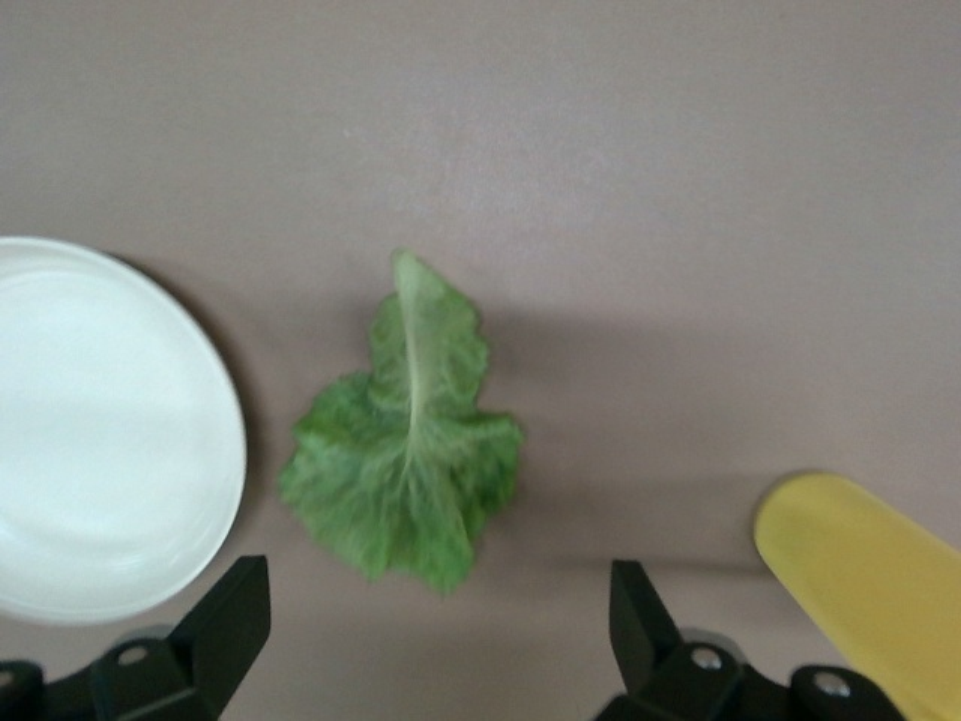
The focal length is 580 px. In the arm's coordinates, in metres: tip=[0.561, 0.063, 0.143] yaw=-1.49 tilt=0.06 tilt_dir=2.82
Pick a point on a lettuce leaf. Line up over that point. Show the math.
Lettuce leaf: at (398, 472)
Where the gripper would land: (466, 436)
Error right in the picture ≈ -0.035 m
Error up in the picture ≈ -0.017 m
Picture right, in the arm's axes = (cos(yaw), sin(yaw)) = (cos(-1.49), sin(-1.49)) = (0.081, -0.997)
Picture up, in the arm's axes = (-sin(yaw), cos(yaw)) = (0.997, 0.081)
Move = error right × picture right + error up × picture up = -0.035 × (0.081, -0.997) + (-0.017) × (0.997, 0.081) = (-0.020, 0.034) m
Goal = tip + move = (0.561, 0.063) + (-0.020, 0.034) = (0.541, 0.097) m
Length of the move = √((-0.020)² + 0.034²) = 0.039 m
Lined up already (within 0.02 m)? 0.039 ≥ 0.02, so no
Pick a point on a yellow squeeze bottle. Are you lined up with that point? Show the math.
Yellow squeeze bottle: at (865, 571)
Where the gripper would land: (466, 436)
Error right in the picture ≈ 0.164 m
Error up in the picture ≈ -0.038 m
Picture right, in the arm's axes = (cos(yaw), sin(yaw)) = (cos(-1.49), sin(-1.49)) = (0.081, -0.997)
Picture up, in the arm's axes = (-sin(yaw), cos(yaw)) = (0.997, 0.081)
Move = error right × picture right + error up × picture up = 0.164 × (0.081, -0.997) + (-0.038) × (0.997, 0.081) = (-0.025, -0.167) m
Goal = tip + move = (0.561, 0.063) + (-0.025, -0.167) = (0.536, -0.104) m
Length of the move = √((-0.025)² + (-0.167)²) = 0.169 m
Lined up (within 0.02 m)? 0.169 ≥ 0.02, so no
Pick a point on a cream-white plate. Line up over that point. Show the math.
Cream-white plate: at (125, 443)
Where the gripper would land: (466, 436)
Error right in the picture ≈ -0.183 m
Error up in the picture ≈ -0.007 m
Picture right, in the arm's axes = (cos(yaw), sin(yaw)) = (cos(-1.49), sin(-1.49)) = (0.081, -0.997)
Picture up, in the arm's axes = (-sin(yaw), cos(yaw)) = (0.997, 0.081)
Move = error right × picture right + error up × picture up = -0.183 × (0.081, -0.997) + (-0.007) × (0.997, 0.081) = (-0.022, 0.182) m
Goal = tip + move = (0.561, 0.063) + (-0.022, 0.182) = (0.539, 0.245) m
Length of the move = √((-0.022)² + 0.182²) = 0.183 m
Lined up already (within 0.02 m)? 0.183 ≥ 0.02, so no
